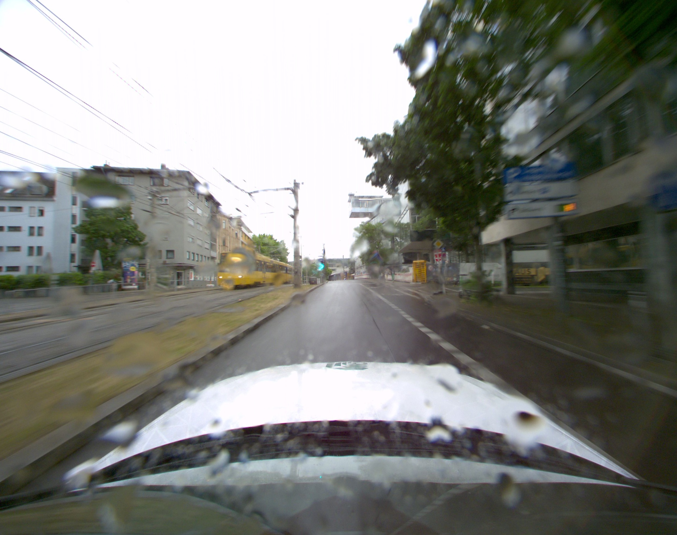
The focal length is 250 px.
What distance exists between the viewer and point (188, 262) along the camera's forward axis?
39.6 metres

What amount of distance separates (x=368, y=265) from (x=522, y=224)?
38208mm

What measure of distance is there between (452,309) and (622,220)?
24.8ft

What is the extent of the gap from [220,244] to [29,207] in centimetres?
2680

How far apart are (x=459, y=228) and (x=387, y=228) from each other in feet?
116

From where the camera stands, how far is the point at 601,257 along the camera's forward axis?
11.5 m

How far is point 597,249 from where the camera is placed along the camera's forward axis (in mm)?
11742

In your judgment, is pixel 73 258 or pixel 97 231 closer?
pixel 97 231

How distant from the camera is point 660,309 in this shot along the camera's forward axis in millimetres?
6583

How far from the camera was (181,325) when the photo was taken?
6.55 metres

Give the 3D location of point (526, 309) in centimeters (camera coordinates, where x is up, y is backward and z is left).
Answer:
(-130, -766, -553)

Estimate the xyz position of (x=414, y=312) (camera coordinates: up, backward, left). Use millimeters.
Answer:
(-1644, -9046, -2561)

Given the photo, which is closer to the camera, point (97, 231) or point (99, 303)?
point (99, 303)

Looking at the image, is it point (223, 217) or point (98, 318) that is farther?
point (223, 217)

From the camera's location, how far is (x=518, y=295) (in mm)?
12391

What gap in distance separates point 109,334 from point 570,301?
1426cm

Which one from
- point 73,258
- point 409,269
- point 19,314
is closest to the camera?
point 19,314

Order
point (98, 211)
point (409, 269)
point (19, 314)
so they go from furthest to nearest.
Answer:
point (98, 211), point (409, 269), point (19, 314)

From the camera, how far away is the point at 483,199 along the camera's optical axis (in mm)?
10947

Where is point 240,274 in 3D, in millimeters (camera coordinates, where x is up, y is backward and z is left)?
(-757, -22836, 9290)

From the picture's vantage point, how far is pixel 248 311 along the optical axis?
8571mm

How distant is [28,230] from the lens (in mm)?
34485

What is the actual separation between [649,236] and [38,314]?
19707mm
